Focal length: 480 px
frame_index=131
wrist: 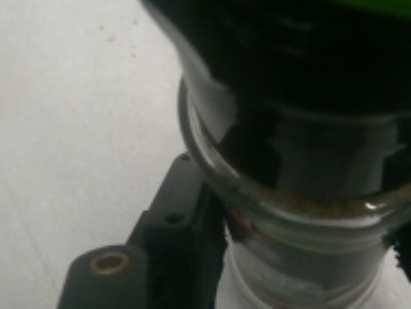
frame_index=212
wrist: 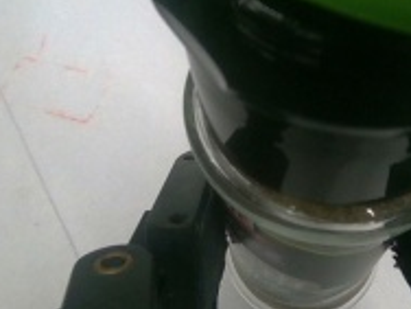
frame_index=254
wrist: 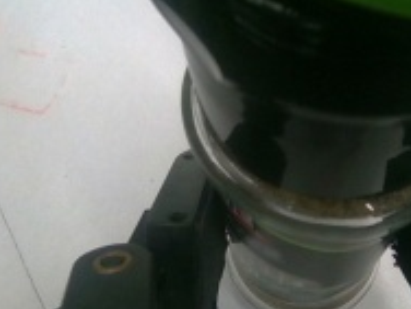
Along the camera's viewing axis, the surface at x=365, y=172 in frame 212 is 5.6 cm out.
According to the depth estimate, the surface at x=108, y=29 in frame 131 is 19.0 cm from the camera.
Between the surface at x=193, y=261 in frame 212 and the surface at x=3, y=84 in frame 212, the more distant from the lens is the surface at x=3, y=84 in frame 212.
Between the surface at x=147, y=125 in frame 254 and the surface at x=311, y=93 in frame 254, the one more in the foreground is the surface at x=311, y=93 in frame 254.
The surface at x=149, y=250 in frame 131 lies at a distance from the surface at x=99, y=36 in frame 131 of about 13.3 cm.
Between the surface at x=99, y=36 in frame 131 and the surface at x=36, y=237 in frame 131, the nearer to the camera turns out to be the surface at x=36, y=237 in frame 131.
